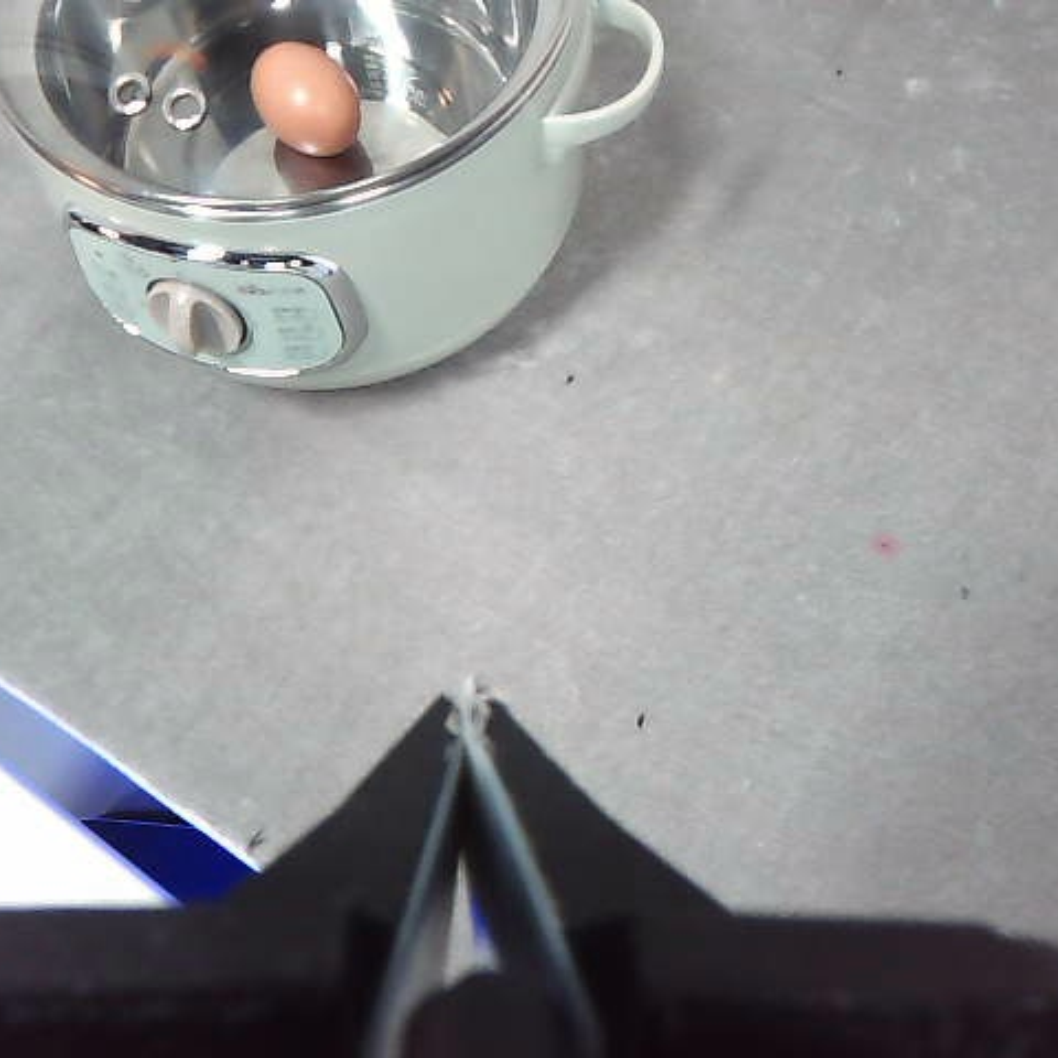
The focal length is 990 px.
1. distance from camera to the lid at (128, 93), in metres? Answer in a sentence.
The lid at (128, 93) has a depth from the camera of 0.448 metres.
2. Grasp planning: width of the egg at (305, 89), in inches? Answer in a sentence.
The egg at (305, 89) is roughly 1.8 inches across.
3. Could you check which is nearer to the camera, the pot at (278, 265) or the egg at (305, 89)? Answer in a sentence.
Of the two, the pot at (278, 265) and the egg at (305, 89), the one nearest the camera is the pot.
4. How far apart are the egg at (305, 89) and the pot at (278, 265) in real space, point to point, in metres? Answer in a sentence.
The estimated distance from the pot at (278, 265) to the egg at (305, 89) is 0.107 metres.
